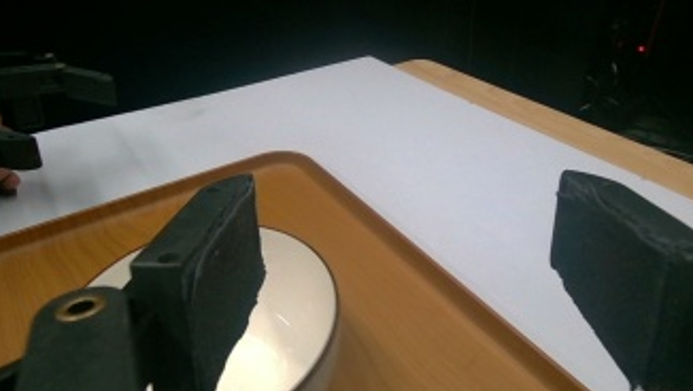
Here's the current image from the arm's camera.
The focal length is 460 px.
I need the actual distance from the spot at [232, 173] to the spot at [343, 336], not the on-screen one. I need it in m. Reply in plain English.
My estimate is 0.196 metres.
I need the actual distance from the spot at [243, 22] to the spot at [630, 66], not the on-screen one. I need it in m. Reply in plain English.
My estimate is 1.589 metres.
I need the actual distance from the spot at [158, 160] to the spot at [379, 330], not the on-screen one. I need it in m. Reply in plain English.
My estimate is 0.278 metres.
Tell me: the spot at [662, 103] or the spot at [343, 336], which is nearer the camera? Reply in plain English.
The closer one is the spot at [343, 336].
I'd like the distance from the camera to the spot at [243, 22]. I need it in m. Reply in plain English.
The depth is 0.881 metres.
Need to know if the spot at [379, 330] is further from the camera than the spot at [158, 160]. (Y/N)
N
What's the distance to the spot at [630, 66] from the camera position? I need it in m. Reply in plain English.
Maybe 1.748 metres.
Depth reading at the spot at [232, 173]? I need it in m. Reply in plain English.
0.404 metres.
